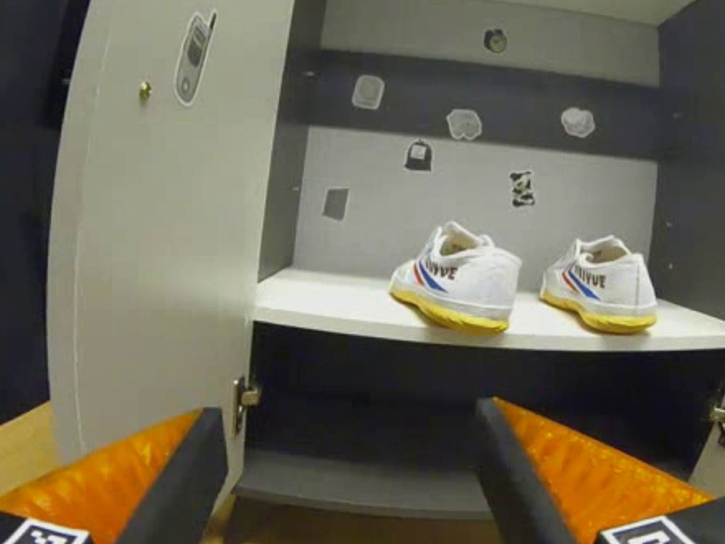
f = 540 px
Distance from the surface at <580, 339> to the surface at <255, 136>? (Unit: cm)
35.9 cm.
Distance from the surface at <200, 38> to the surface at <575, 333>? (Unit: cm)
42.7 cm.
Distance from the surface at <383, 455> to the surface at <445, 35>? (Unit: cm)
62.6 cm.
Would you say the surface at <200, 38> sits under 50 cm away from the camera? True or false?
True.
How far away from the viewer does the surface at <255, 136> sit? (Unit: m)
0.399 m.
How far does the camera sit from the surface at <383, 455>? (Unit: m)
0.639 m.
